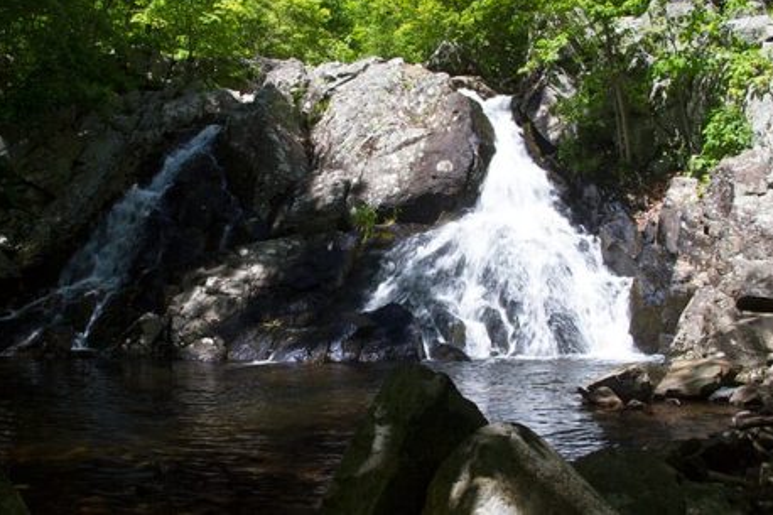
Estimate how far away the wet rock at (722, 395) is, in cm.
1034.4
